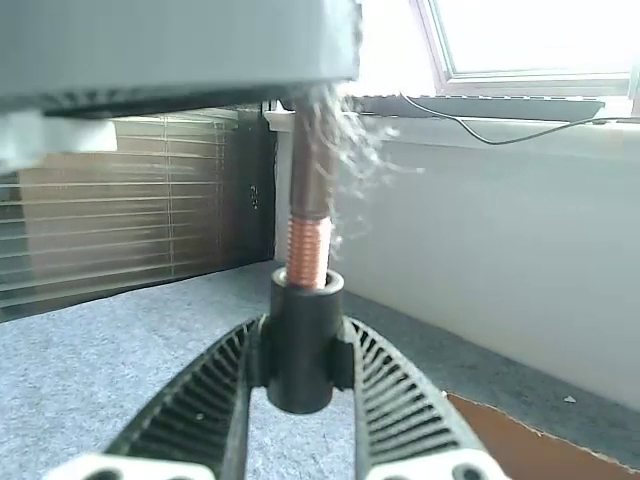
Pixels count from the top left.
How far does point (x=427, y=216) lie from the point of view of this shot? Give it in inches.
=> 22.9 inches
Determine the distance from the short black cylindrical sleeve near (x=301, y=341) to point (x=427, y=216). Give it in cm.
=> 49.1 centimetres
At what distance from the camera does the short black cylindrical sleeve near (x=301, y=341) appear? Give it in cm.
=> 11.3 centimetres
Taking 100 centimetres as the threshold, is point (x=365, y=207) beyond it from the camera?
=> no
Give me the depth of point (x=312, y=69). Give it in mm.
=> 90 millimetres
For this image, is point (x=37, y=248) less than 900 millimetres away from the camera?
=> yes
